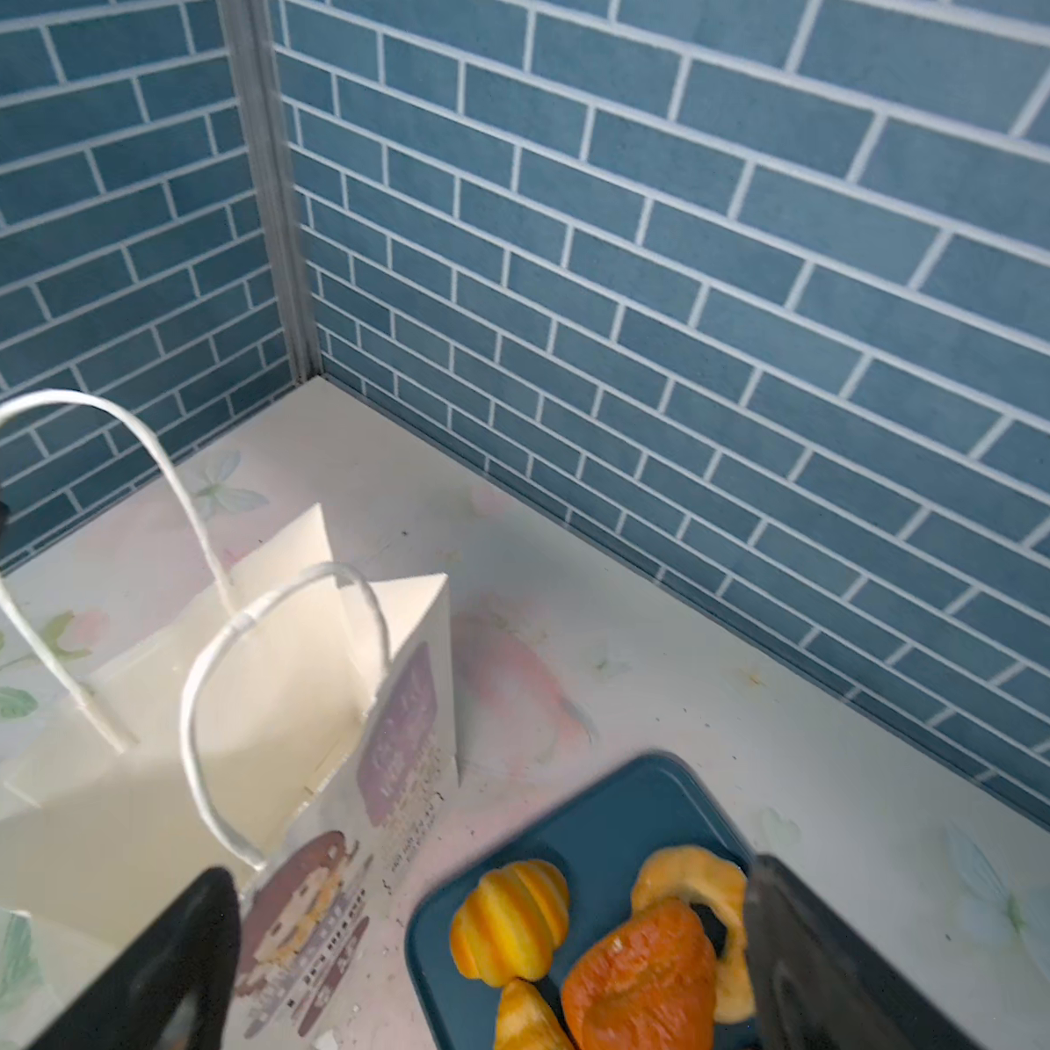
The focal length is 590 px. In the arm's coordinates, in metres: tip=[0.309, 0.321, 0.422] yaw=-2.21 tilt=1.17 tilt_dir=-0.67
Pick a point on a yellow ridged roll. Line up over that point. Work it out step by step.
Yellow ridged roll: pixel (510, 920)
Spot straight below the gripper: (431, 1049)
Error right in the image: about 0.051 m
Error up in the image: about 0.065 m
Image right, in the arm's axes = (cos(yaw), sin(yaw)) = (cos(-2.21), sin(-2.21)) = (-0.597, -0.803)
Image up, in the arm's axes = (-sin(yaw), cos(yaw)) = (0.803, -0.597)
Move = error right * image right + error up * image up = 0.051 * (-0.597, -0.803) + 0.065 * (0.803, -0.597) = (0.022, -0.080) m
New position = tip + move = (0.309, 0.321) + (0.022, -0.080) = (0.331, 0.241) m
Distance to move = sqrt(0.022^2 + (-0.080)^2) = 0.083 m
Lined up to begin with (within 0.02 m)? 0.083 >= 0.02, so no
